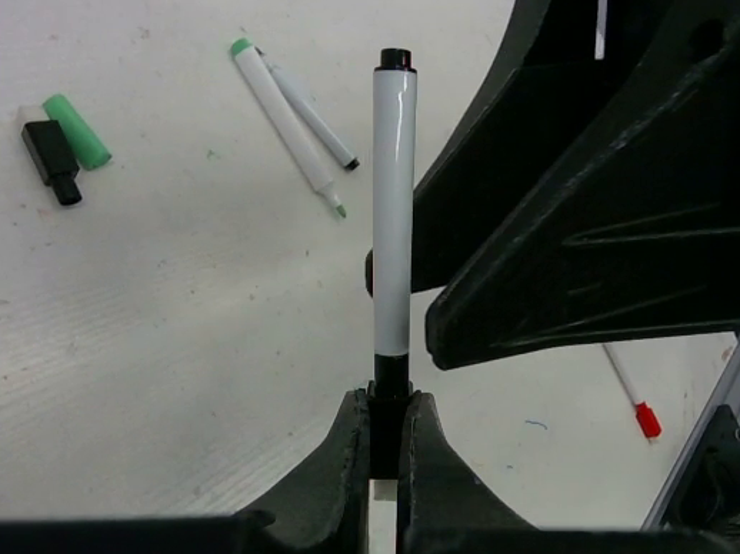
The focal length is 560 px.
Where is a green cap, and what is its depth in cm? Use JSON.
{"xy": [89, 149], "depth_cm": 23.6}
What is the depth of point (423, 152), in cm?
39.9
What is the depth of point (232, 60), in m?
0.308
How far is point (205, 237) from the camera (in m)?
0.270
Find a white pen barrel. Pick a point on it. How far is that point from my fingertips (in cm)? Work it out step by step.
Where the fingertips would meet: pixel (402, 399), depth ≈ 14.8 cm
White pen barrel: pixel (393, 84), depth ≈ 11.9 cm
Forward = object depth − fingertip depth = 11.9 − 14.8 = -2.9 cm
Right of the fingertips ≈ 0.0 cm
Down from the fingertips ≈ -7.2 cm
Total distance = √(forward² + right² + down²) = √((-2.9)² + 0.0² + (-7.2)²) = 7.8 cm
